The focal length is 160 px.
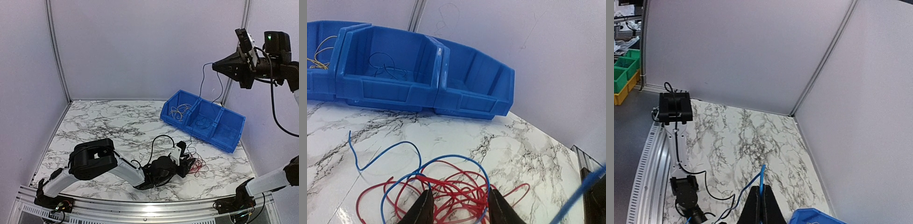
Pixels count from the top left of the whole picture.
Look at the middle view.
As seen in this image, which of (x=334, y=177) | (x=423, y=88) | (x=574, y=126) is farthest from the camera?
(x=574, y=126)

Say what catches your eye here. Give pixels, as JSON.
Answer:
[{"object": "cables", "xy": [447, 189]}]

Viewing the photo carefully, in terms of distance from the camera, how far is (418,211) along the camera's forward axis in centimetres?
6.6

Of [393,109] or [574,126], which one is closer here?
[393,109]

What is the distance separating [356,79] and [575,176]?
16.41 inches

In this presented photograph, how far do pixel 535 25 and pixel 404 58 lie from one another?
37.6 cm

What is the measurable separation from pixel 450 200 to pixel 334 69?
21.6 centimetres

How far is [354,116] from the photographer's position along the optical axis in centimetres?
19.7

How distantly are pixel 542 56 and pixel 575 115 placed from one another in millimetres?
192

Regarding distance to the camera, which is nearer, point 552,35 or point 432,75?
point 432,75

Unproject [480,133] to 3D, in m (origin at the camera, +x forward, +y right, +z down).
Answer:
(0.271, 0.037, 0.032)

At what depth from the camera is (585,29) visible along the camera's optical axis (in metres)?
0.284

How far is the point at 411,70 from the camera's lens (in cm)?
41.4

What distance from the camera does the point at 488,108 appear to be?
28.6 cm

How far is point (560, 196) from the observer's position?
0.614ft

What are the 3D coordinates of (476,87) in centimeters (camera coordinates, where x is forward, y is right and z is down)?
(40.3, 4.4, -7.2)

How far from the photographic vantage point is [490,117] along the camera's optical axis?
0.318 m

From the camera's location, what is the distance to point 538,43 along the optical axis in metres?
0.372
